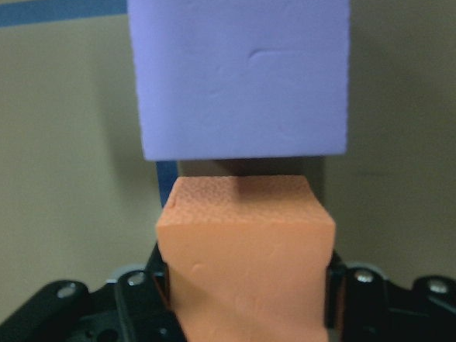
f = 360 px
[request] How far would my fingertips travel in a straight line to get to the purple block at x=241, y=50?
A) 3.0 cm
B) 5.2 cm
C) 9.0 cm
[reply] C) 9.0 cm
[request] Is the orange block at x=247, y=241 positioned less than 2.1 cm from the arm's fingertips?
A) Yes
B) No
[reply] B) No
